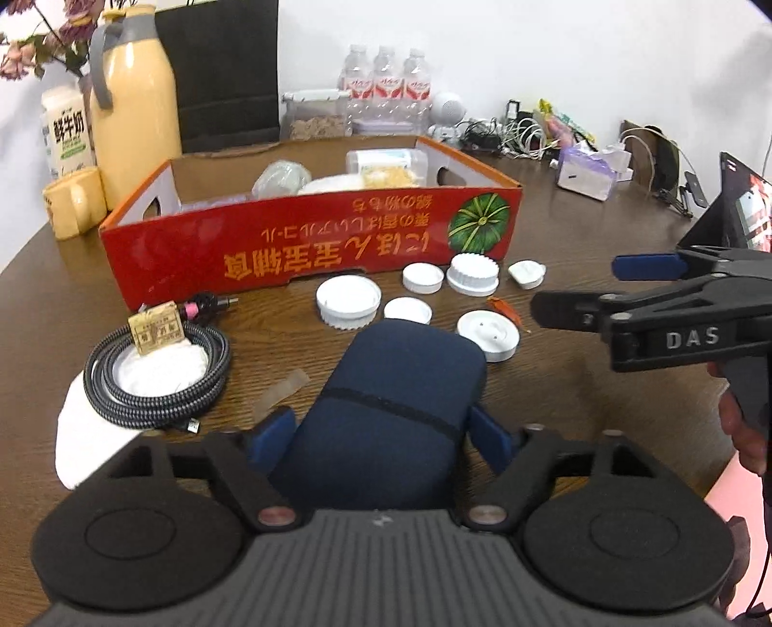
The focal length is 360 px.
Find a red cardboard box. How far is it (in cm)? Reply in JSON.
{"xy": [308, 256], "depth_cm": 24.9}
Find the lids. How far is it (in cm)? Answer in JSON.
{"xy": [347, 299], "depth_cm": 22.5}
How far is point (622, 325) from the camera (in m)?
0.10
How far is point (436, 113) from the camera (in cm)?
67.4
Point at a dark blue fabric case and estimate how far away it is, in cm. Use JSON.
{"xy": [395, 400], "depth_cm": 14.5}
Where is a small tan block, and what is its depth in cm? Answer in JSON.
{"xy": [157, 328], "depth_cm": 17.5}
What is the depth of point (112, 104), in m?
0.30
